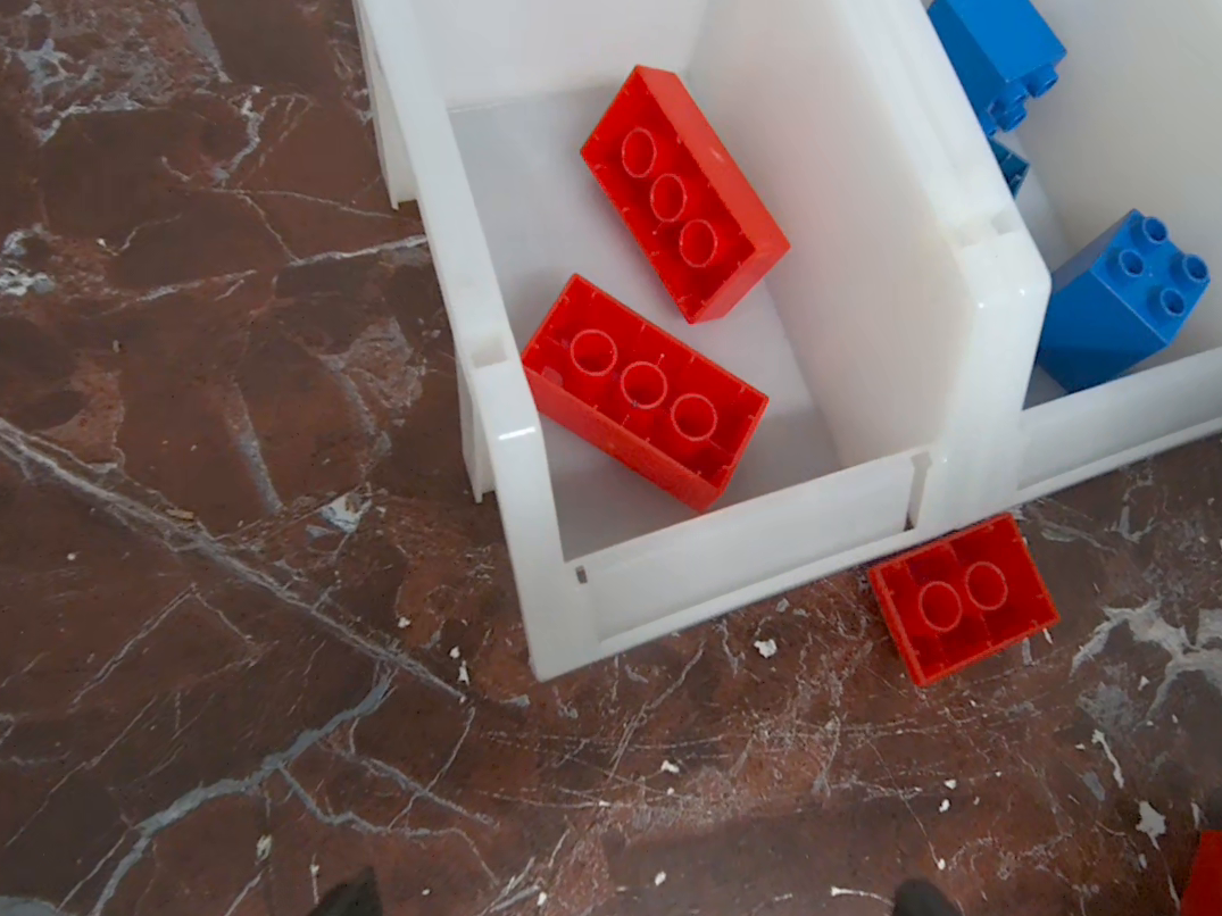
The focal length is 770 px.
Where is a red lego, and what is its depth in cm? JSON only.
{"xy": [664, 168], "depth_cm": 22.9}
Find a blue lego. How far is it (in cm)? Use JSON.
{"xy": [1005, 50], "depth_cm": 25.8}
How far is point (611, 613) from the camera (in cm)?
17.9
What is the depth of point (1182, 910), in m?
0.223
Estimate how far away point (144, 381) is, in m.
0.210
